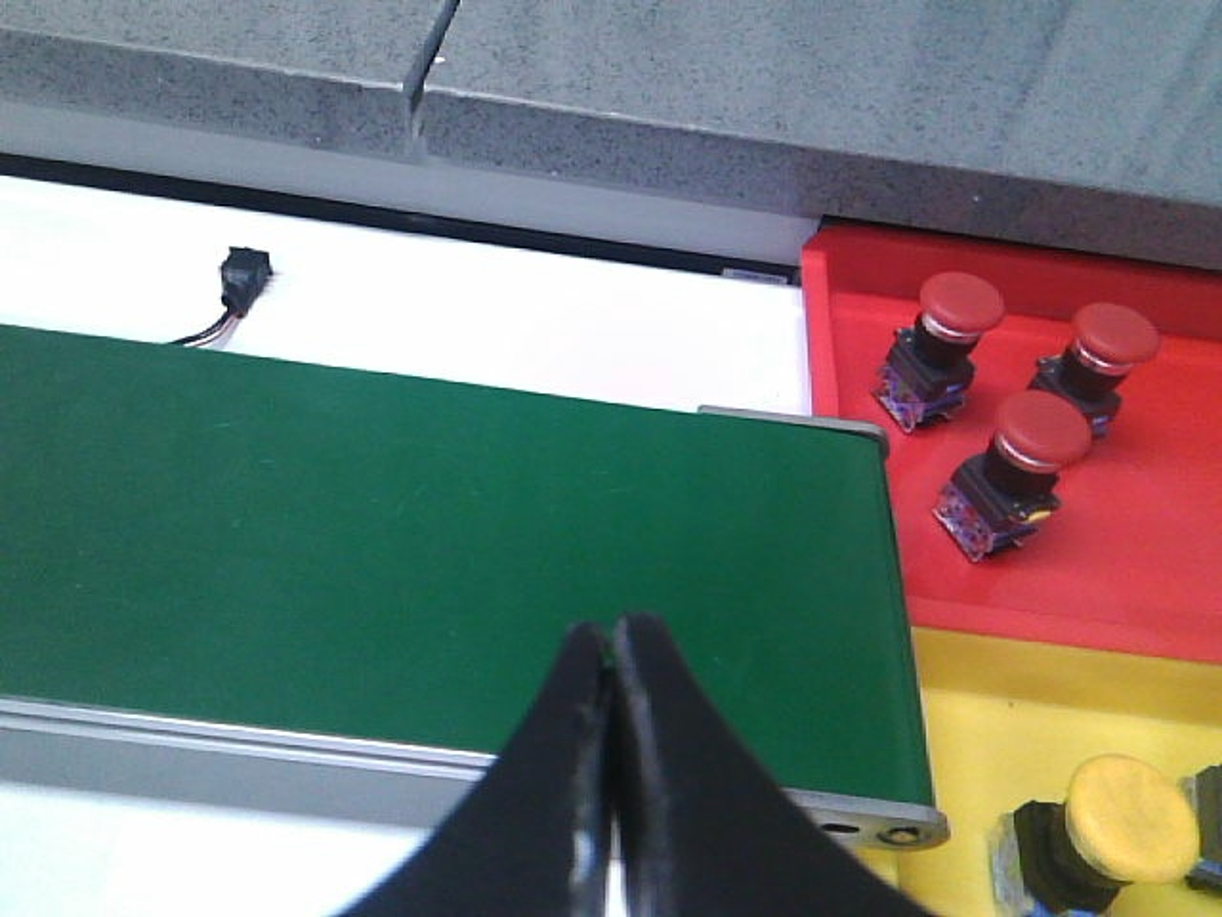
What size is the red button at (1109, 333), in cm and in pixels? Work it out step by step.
Actual span ≈ 3.6 cm
Edges: (1075, 333), (1158, 333)
Span in the image = 1158 - 1075 = 83 px
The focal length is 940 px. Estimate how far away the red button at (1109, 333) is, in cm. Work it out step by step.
Distance = focal length * actual span / span in the image = 940 * 3.6 / 83 = 40.8 cm
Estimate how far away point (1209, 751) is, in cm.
37.6
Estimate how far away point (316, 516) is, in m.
0.328
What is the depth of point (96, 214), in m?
0.525
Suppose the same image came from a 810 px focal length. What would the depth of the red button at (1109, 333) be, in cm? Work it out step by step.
Distance = focal length * actual span / span in the image = 810 * 3.6 / 83 = 35.1 cm
